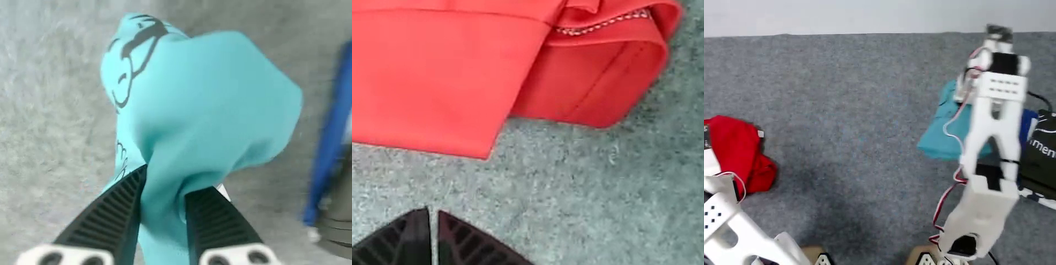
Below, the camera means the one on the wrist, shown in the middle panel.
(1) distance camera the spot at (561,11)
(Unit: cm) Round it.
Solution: roughly 19 centimeters
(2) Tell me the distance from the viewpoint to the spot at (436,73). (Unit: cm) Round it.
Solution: roughly 19 centimeters
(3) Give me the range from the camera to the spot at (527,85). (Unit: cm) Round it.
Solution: roughly 19 centimeters
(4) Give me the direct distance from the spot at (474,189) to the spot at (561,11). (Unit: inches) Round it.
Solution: roughly 3 inches
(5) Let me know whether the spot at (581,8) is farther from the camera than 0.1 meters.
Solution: yes
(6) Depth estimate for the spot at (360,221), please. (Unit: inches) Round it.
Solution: roughly 9 inches
